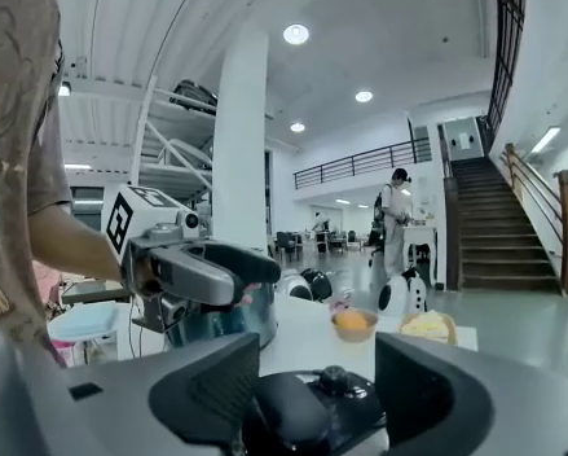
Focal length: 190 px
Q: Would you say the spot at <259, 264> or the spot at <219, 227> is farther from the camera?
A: spot at <219, 227>
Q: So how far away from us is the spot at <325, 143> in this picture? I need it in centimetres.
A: 734.9
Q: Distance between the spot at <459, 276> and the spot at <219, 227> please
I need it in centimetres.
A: 241.1
